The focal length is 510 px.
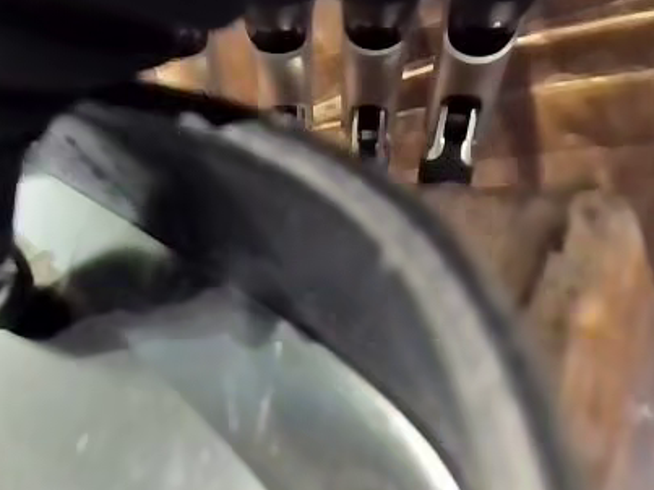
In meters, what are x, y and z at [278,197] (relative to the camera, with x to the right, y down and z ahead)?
(-0.007, -0.007, 0.075)

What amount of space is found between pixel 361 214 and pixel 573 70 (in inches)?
3.65

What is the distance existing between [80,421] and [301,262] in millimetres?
50

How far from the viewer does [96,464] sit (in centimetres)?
8.6

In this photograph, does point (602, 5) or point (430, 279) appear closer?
point (430, 279)

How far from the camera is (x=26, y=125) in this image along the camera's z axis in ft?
0.20

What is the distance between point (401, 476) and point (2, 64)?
0.07m

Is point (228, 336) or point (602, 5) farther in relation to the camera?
point (602, 5)

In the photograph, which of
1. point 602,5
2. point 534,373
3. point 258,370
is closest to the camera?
point 534,373

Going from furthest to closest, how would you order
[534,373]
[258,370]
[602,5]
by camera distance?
1. [602,5]
2. [258,370]
3. [534,373]

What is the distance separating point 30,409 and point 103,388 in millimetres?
15

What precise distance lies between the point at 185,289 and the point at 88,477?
36 millimetres

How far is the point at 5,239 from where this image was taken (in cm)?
8.1

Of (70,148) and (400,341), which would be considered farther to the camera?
(70,148)

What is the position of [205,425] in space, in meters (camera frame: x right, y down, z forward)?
(-0.021, 0.031, 0.087)

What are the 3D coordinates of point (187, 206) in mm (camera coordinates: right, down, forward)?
(-25, -7, 91)

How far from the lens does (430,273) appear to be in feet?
0.22

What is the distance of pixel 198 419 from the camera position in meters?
0.09

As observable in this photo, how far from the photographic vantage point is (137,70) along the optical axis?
6.1 centimetres

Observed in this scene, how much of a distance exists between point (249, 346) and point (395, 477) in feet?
0.11

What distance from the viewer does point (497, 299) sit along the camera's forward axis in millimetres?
68

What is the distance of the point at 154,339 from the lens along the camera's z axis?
0.10 metres

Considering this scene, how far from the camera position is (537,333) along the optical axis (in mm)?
110
